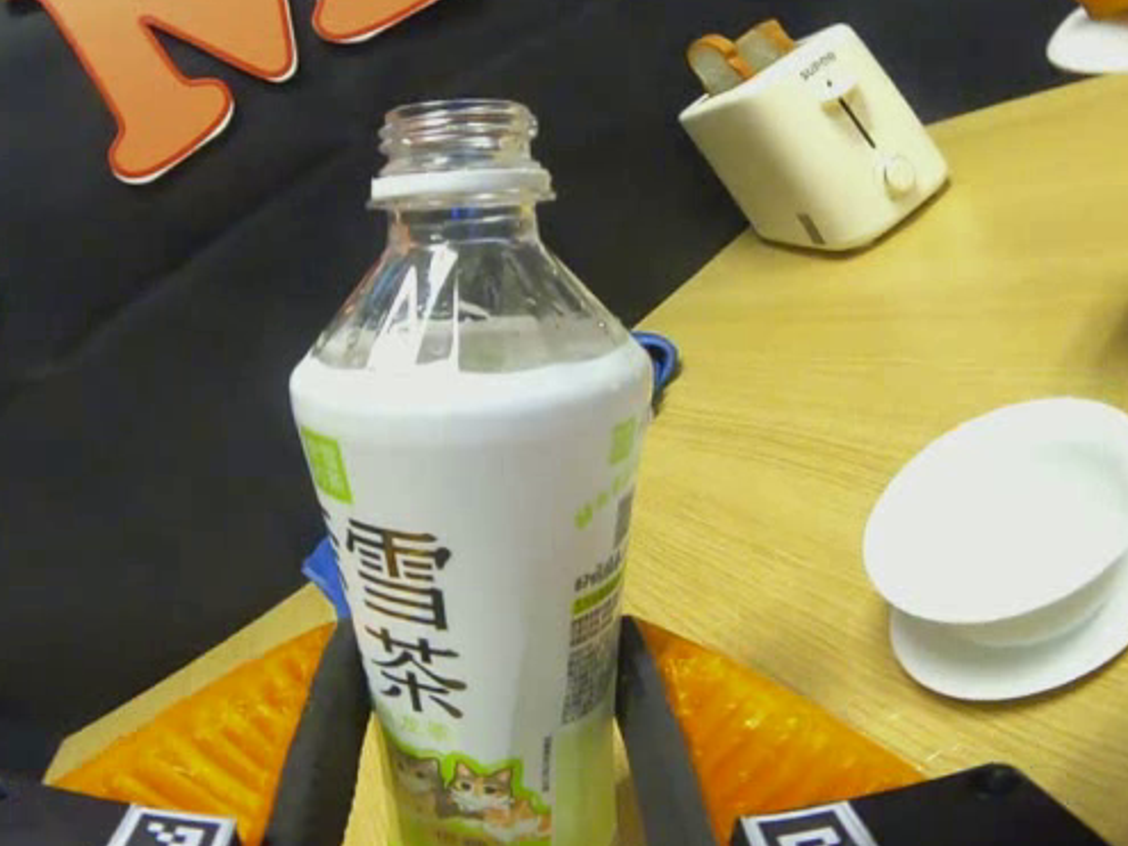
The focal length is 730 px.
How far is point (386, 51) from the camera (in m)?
0.570
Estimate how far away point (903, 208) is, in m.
0.469
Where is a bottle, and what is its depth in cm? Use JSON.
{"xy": [477, 377], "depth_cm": 9.0}
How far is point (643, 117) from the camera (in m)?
0.644
